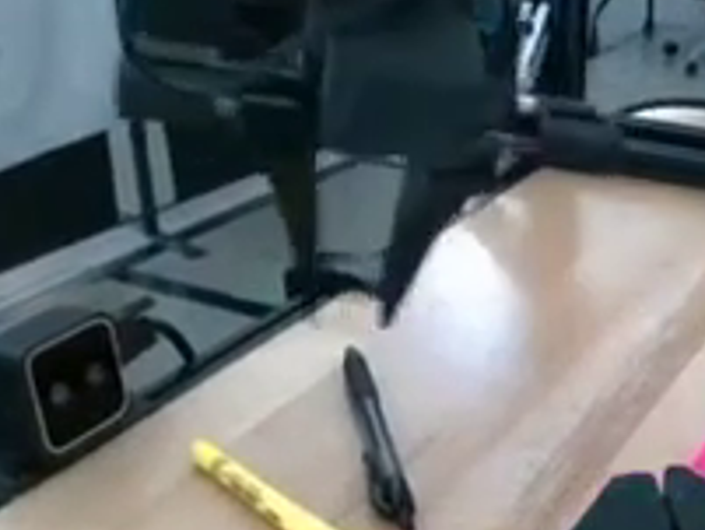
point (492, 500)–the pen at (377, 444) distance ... 5 cm
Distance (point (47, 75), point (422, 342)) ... 195 cm
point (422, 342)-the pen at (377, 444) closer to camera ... the pen at (377, 444)
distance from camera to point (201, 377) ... 49 cm
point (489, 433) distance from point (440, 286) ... 14 cm
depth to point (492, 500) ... 40 cm
